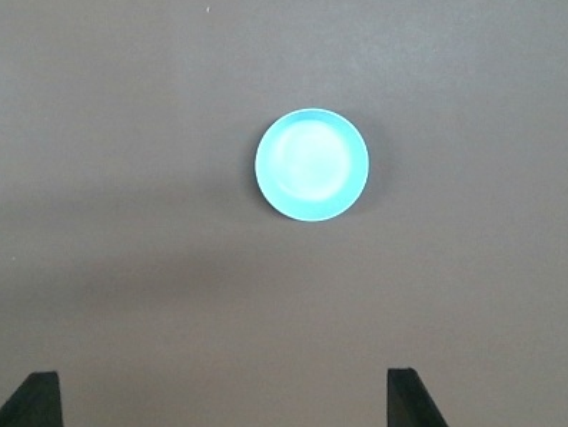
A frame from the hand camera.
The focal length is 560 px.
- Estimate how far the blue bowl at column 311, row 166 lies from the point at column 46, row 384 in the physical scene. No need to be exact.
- 50cm
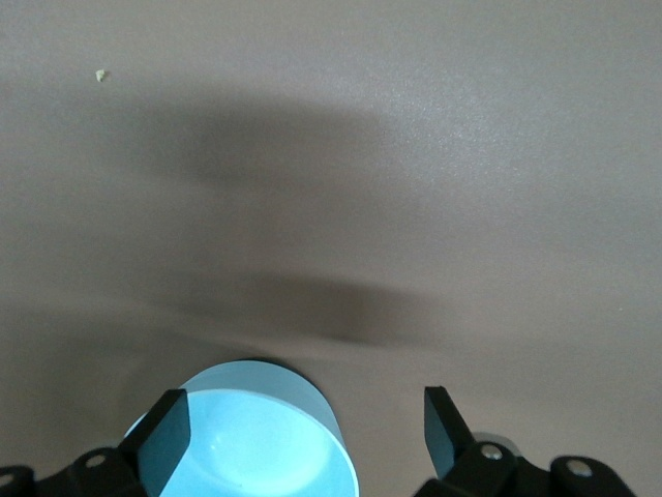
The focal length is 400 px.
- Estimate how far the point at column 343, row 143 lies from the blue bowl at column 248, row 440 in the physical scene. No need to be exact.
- 18cm
